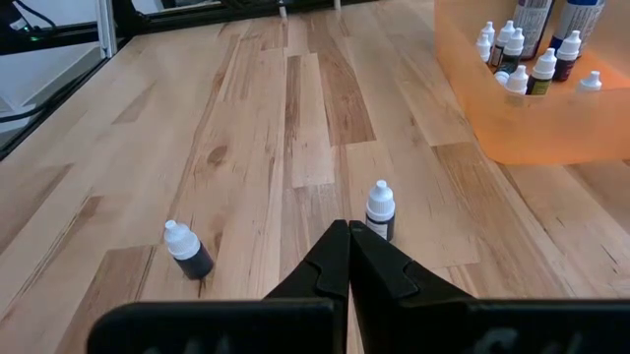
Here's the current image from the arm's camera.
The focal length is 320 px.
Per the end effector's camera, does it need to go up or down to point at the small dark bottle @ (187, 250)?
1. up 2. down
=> 2
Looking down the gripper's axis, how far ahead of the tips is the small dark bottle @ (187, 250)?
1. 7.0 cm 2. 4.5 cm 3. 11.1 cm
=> 1
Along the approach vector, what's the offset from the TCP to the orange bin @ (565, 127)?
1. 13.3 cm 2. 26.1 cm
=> 1
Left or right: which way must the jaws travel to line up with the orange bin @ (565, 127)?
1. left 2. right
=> 2
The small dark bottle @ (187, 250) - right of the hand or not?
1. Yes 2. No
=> 2
